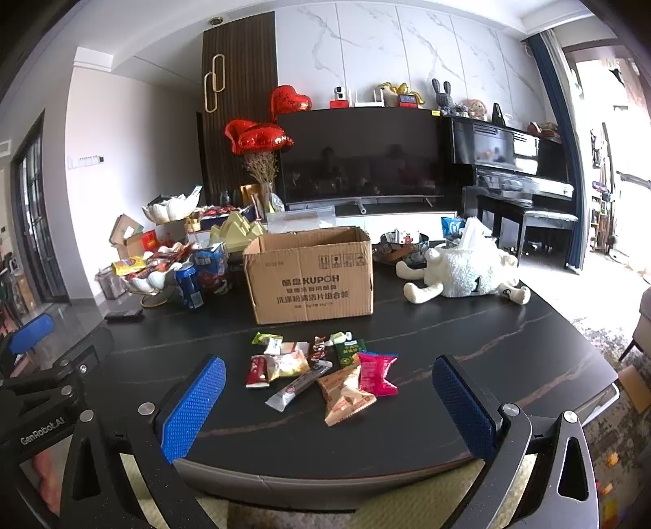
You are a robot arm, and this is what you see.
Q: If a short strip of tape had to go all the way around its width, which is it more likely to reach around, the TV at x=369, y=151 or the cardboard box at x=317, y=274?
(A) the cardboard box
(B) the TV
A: A
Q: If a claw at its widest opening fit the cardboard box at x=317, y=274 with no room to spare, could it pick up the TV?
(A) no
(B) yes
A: A
